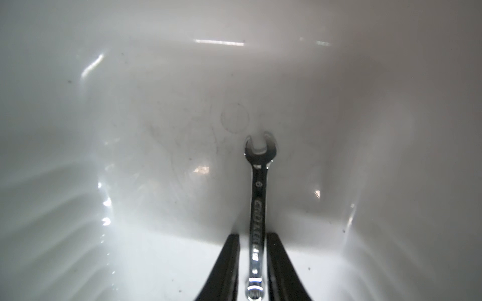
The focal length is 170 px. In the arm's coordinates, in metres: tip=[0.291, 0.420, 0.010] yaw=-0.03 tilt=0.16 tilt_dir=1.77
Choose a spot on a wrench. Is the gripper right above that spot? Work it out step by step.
Wrench: at (258, 157)
Where the gripper would land: (244, 244)
Error right in the picture ≈ 0.006 m
Error up in the picture ≈ 0.053 m
Picture right, in the arm's axes = (cos(yaw), sin(yaw)) = (cos(-0.03), sin(-0.03)) = (1.000, -0.030)
Picture up, in the arm's axes = (-sin(yaw), cos(yaw)) = (0.030, 1.000)
Move = error right × picture right + error up × picture up = 0.006 × (1.000, -0.030) + 0.053 × (0.030, 1.000) = (0.008, 0.053) m
Goal = tip + move = (0.291, 0.420) + (0.008, 0.053) = (0.299, 0.473) m
Length of the move = √(0.008² + 0.053²) = 0.054 m
Lined up (within 0.02 m)? 0.054 ≥ 0.02, so no
